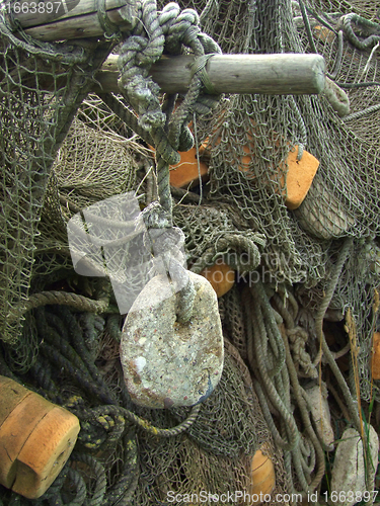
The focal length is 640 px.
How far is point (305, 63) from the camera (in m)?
0.85
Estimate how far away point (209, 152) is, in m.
1.46
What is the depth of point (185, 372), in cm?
99.8
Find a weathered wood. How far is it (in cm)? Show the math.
Pixel: (232, 74)
Edges: (96, 76), (323, 74)
Size in the image = sqrt((323 - 96)^2 + (76 - 74)^2) = 227 px
Actual size: about 31.1 cm
Depth = focal length * actual size / size in the image = 640 * 31.1 / 227 = 87.7 cm
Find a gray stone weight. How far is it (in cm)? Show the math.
Pixel: (171, 346)
Edges: (164, 407), (188, 272)
Size in the image = sqrt((188 - 164)^2 + (407 - 272)^2) = 137 px
Actual size: about 21.2 cm
Depth = focal length * actual size / size in the image = 640 * 21.2 / 137 = 99.0 cm
